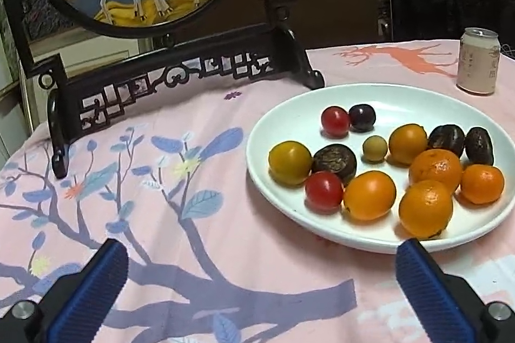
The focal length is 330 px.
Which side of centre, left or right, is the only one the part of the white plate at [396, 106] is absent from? left
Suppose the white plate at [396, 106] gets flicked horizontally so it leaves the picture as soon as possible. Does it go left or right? right
